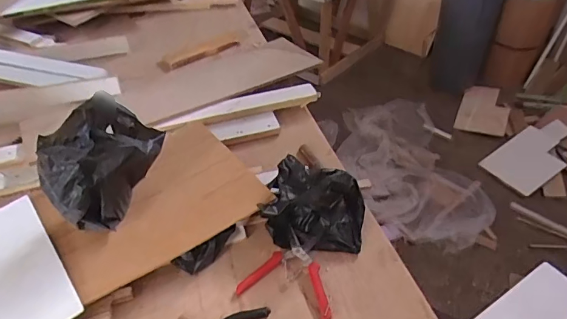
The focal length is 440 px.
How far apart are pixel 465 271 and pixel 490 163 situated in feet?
1.87

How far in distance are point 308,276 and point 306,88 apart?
0.50 meters

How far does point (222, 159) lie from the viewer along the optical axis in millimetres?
874

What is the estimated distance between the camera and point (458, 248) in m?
1.67

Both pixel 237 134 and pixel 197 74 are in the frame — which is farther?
pixel 197 74

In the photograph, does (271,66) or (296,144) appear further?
(271,66)

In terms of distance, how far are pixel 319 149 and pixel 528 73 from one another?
5.836 feet

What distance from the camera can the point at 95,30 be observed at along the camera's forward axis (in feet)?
4.63

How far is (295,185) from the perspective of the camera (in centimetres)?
77.7

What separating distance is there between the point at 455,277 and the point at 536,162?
2.297 feet

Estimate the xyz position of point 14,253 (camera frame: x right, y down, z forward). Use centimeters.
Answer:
(-47.5, 16.6, 77.3)

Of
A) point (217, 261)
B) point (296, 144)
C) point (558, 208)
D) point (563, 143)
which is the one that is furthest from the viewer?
point (563, 143)

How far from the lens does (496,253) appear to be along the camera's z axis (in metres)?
1.60

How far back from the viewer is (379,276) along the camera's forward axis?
0.73m

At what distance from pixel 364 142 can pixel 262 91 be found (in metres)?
1.06

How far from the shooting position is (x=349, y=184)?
76.9 cm

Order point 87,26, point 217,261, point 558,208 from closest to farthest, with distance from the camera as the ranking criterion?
1. point 217,261
2. point 87,26
3. point 558,208

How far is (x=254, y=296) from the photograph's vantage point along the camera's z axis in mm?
713

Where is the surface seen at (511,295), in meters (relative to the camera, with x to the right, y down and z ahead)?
(0.345, 0.206, 0.662)

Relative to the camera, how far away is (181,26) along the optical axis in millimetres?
1432

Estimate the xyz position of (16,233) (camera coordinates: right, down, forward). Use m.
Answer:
(-0.479, 0.134, 0.784)

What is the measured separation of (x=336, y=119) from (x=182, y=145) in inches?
48.59

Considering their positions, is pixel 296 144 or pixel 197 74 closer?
pixel 296 144
